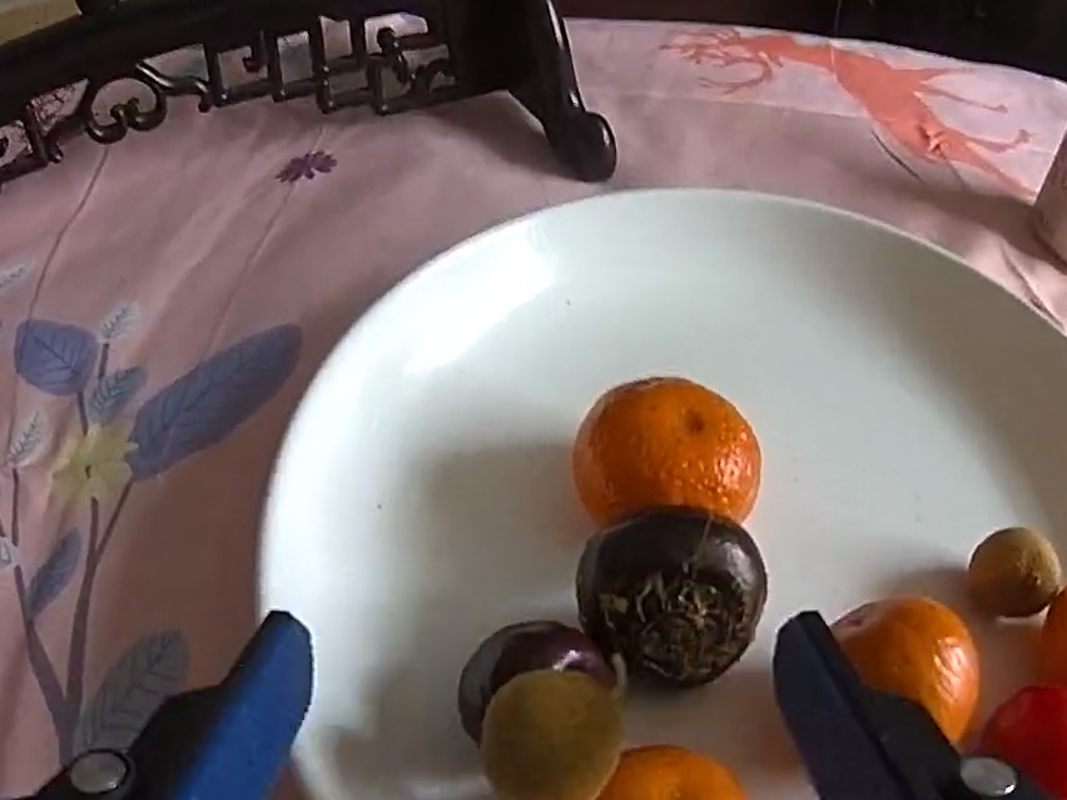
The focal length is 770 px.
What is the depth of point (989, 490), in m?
0.208
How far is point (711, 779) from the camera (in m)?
0.127
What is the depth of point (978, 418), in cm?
22.3
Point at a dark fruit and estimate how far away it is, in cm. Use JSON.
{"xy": [668, 586], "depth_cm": 14.8}
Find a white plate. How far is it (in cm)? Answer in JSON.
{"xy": [918, 411], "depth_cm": 22.8}
